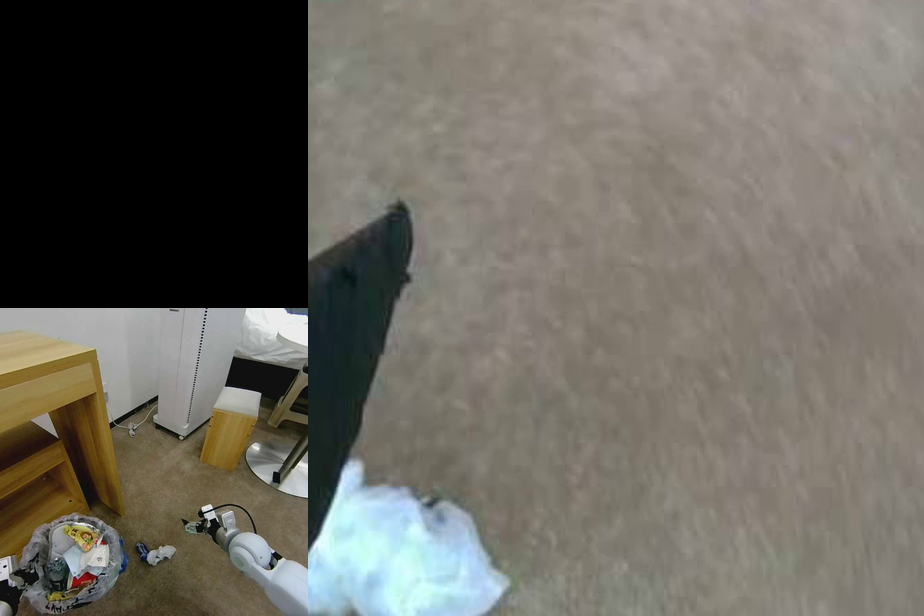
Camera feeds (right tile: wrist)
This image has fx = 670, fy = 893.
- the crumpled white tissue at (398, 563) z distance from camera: 11 inches
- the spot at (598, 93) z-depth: 16 inches
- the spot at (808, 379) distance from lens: 14 inches
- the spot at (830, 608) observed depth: 13 inches
